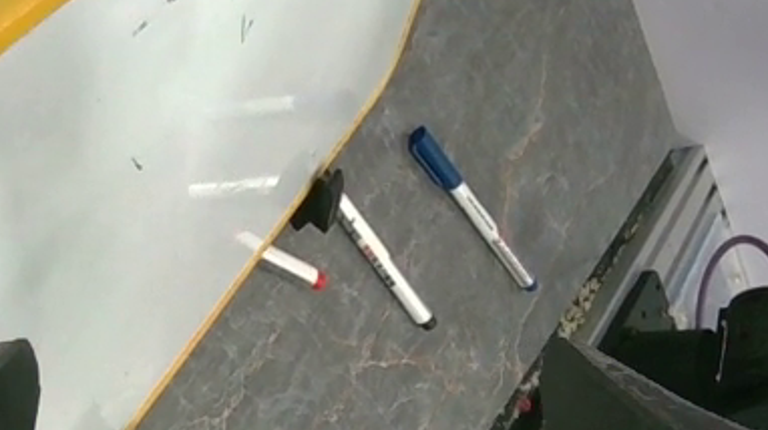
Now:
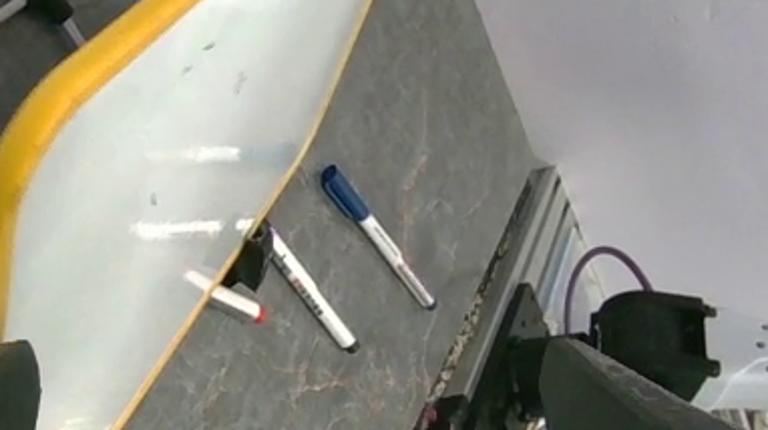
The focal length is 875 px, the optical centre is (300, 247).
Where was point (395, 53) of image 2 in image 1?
[512, 10]
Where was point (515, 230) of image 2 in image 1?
[646, 212]
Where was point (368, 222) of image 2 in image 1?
[461, 190]
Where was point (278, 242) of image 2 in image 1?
[347, 205]
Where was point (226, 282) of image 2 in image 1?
[278, 243]
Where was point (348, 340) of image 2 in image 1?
[424, 316]
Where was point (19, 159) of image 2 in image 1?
moved
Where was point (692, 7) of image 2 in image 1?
out of view
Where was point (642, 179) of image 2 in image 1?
out of view
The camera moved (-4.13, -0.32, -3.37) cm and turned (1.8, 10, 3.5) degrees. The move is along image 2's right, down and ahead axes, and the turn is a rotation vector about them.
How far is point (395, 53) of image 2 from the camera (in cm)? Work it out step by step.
Match in image 1: (512, 10)
Lens distortion: small
Without the rotation = (512, 10) rotated by (-1.8, -10, -3.5) degrees = (341, 37)
Shift in x = 341 − 395 = -54 px
Pixels from centre = 341 − 300 = 41 px
Depth = (focal length × move right − pixels from centre × move ahead) ÷ shift = (875 × (-4.13) − 41 × (-3.37)) ÷ (-54) = (-3613.75 − (-138.17)) ÷ (-54) = -3475.58 ÷ (-54) = 64.4 cm
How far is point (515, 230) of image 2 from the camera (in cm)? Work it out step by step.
Match in image 1: (646, 212)
Lens distortion: small
Without the rotation = (646, 212) rotated by (-1.8, -10, -3.5) degrees = (477, 225)
Shift in x = 477 − 515 = -38 px
Pixels from centre = 477 − 300 = 177 px
Depth = (focal length × move right − pixels from centre × move ahead) ÷ shift = (875 × (-4.13) − 177 × (-3.37)) ÷ (-38) = (-3613.75 − (-596.49)) ÷ (-38) = -3017.26 ÷ (-38) = 79.4 cm
